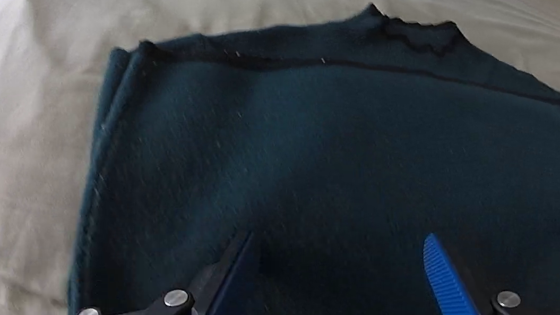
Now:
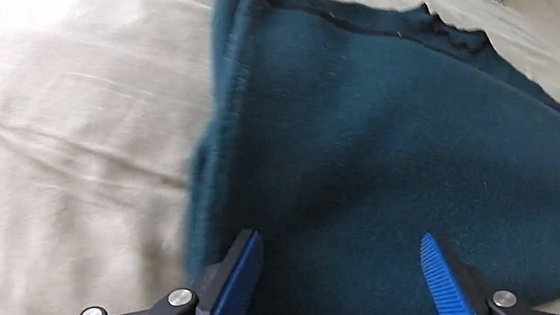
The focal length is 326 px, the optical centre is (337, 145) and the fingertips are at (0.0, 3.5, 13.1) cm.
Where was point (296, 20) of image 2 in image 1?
[187, 78]
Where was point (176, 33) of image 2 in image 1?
[66, 125]
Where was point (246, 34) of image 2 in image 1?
[117, 117]
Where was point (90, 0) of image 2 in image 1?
out of view
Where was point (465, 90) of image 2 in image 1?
[416, 119]
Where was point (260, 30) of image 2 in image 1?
[137, 106]
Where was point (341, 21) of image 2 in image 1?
[252, 60]
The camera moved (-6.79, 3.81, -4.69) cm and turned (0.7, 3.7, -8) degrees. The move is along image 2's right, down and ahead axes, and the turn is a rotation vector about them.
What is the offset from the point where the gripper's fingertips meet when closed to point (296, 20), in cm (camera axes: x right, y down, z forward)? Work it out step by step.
Same point in image 1: (187, 78)
Lens distortion: too large to triangulate
Depth by eye ≈ 23.2 cm
Right of the camera ≈ -3.1 cm
Down from the camera ≈ -9.4 cm
From the fingertips = (right, down, depth) − fingertips = (-3.1, -9.4, 23.2) − (0.0, 3.5, 13.1) = (-3.1, -12.9, 10.1) cm
Between the fingers? no
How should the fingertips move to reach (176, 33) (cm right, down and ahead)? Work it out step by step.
Same point in image 1: (66, 125)
Lens distortion: too large to triangulate
Depth by eye ≈ 18.3 cm
Right of the camera ≈ -10.4 cm
Down from the camera ≈ -7.2 cm
From the fingertips = (right, down, depth) − fingertips = (-10.4, -7.2, 18.3) − (0.0, 3.5, 13.1) = (-10.4, -10.7, 5.2) cm
Between the fingers? no
